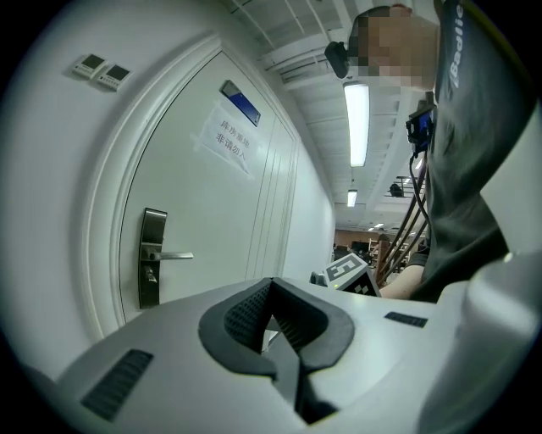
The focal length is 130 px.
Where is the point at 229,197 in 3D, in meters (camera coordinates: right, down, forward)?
(-0.189, -0.083, 0.553)

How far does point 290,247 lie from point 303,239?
34.2 cm

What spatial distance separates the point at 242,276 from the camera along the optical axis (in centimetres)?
64.8

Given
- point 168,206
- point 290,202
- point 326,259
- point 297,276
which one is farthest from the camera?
point 326,259

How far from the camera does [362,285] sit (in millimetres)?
135

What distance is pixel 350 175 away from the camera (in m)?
2.273

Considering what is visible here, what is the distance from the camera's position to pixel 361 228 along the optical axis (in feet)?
13.048

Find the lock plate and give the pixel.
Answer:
(152, 253)

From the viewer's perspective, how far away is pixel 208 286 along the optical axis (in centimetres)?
47.9

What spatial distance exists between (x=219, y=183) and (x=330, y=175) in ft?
8.196

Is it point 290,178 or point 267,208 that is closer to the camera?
point 267,208

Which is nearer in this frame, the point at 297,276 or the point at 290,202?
the point at 290,202

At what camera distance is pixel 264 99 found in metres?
0.689

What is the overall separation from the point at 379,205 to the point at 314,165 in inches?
103.15

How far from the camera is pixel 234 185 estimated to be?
0.572 metres

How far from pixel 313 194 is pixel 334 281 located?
1.661 meters

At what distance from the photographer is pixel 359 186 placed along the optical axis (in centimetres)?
252.5

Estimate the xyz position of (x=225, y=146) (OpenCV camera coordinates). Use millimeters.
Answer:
(-201, -310, 506)
